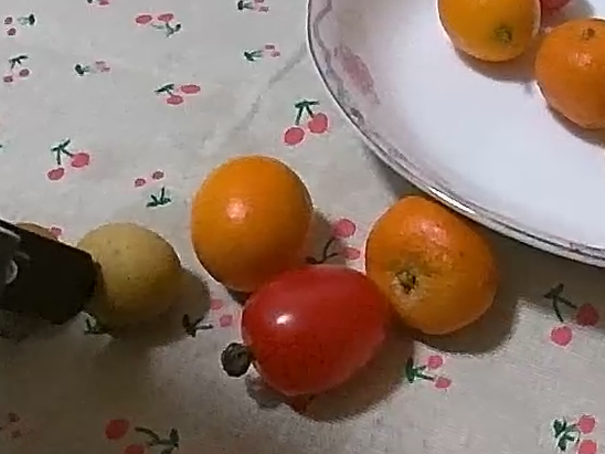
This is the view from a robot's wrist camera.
### Which way do you tap the oblong tomato at pixel 311,329, right or left in this view, to open the gap between it and the pale longan at pixel 133,274?
Right.

### If you stood facing the lens, would the oblong tomato at pixel 311,329 be on your right compared to the pale longan at pixel 133,274?
No.

